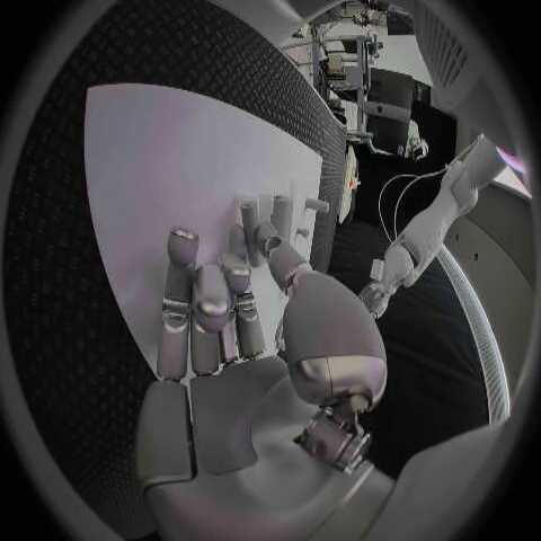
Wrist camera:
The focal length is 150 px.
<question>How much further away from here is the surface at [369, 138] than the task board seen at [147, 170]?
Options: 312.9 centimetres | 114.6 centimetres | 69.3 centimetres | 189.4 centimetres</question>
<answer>69.3 centimetres</answer>
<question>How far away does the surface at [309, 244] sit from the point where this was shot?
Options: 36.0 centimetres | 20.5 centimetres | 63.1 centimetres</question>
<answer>36.0 centimetres</answer>
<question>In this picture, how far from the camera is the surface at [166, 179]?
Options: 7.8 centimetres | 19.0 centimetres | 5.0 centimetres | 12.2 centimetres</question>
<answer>7.8 centimetres</answer>
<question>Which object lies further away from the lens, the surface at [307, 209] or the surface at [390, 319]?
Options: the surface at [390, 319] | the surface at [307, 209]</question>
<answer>the surface at [390, 319]</answer>
